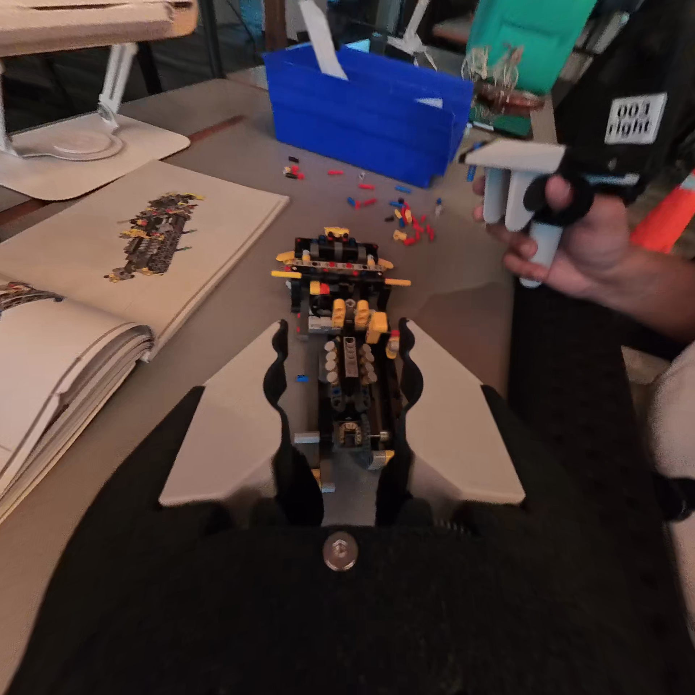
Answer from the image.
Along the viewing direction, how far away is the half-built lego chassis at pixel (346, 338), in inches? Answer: The range from the camera to the half-built lego chassis at pixel (346, 338) is 8.0 inches.
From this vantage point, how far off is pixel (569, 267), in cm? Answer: From the lens, pixel (569, 267) is about 28.6 centimetres away.
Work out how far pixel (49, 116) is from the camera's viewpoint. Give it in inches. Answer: Pixel (49, 116) lies at roughly 65.7 inches from the camera.
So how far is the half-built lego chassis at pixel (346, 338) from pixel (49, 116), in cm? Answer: Between the half-built lego chassis at pixel (346, 338) and pixel (49, 116), the distance is 260.5 centimetres.
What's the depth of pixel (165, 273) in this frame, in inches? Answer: The estimated depth of pixel (165, 273) from the camera is 10.6 inches.
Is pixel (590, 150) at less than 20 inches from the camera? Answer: yes
